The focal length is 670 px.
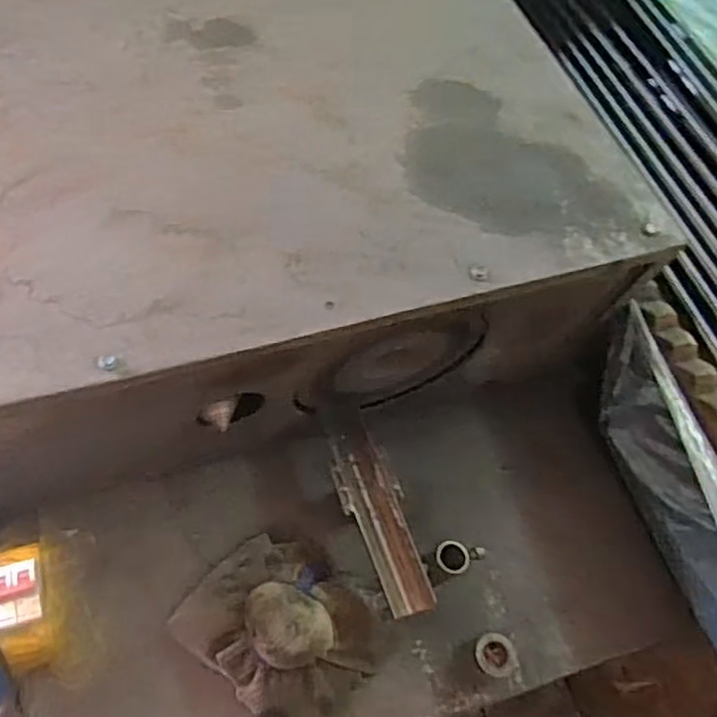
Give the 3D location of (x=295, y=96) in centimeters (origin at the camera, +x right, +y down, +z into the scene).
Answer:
(-5.6, -21.1, 53.9)

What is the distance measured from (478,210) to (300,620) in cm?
33.8

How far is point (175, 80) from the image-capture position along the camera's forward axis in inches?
20.56

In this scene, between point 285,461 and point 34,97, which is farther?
point 285,461

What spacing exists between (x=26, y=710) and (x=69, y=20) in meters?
0.57

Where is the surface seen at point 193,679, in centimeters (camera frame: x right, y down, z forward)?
(-13.7, 25.9, 52.9)

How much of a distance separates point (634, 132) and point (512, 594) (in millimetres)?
465

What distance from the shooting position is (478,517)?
0.67m

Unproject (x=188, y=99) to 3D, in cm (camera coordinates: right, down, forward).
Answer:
(-13.8, -20.5, 51.4)

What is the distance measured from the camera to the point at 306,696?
0.53 m

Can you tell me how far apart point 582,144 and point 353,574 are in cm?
41.1

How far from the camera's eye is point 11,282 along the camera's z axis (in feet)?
1.37

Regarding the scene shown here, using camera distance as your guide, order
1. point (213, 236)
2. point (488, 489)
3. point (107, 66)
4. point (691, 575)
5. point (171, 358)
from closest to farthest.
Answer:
point (171, 358)
point (213, 236)
point (107, 66)
point (691, 575)
point (488, 489)

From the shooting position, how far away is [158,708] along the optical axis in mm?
516

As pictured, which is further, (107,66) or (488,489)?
(488,489)

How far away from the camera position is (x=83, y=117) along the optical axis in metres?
0.49

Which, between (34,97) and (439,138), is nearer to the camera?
(34,97)

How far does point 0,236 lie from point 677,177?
24.29 inches

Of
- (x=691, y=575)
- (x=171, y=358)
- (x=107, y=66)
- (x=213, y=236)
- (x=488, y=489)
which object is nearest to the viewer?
(x=171, y=358)

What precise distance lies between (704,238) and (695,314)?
90 mm

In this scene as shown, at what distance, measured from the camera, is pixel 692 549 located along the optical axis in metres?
0.58

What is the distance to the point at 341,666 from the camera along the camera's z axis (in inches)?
21.30

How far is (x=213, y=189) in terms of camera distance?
1.587 ft
